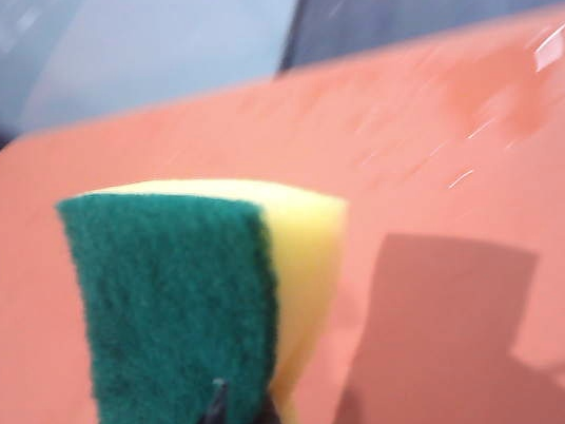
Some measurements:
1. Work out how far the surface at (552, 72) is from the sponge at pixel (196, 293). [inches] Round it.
About 10in, straight-line.
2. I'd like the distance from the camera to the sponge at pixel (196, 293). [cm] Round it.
I'd estimate 9cm.
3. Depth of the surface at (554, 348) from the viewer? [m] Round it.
Depth: 0.20m.
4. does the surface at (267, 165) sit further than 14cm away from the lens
Yes
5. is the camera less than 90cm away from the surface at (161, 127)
Yes
